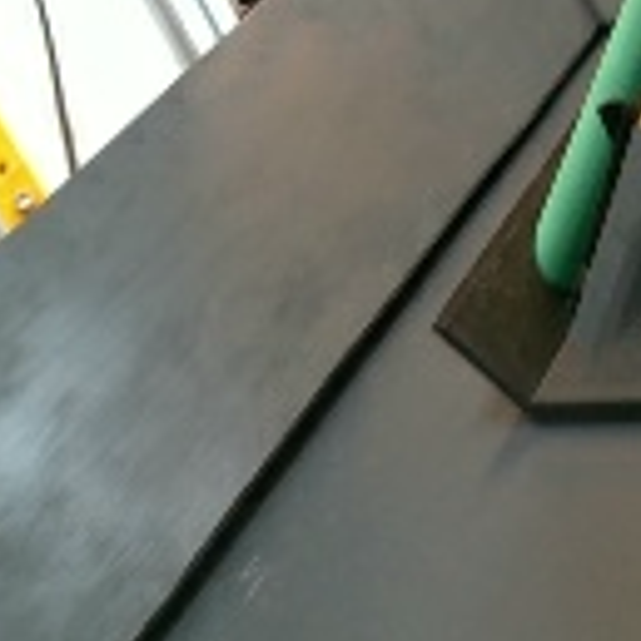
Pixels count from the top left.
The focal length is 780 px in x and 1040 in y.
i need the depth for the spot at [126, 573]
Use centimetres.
35.4 centimetres or so.
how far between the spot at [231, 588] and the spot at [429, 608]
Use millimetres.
~125 millimetres
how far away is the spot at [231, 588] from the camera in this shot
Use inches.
Maybe 13.3 inches.
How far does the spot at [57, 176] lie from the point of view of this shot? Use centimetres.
57.2 centimetres from the camera.
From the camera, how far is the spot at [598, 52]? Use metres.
Around 0.505 metres.
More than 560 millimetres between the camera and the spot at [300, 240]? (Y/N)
N
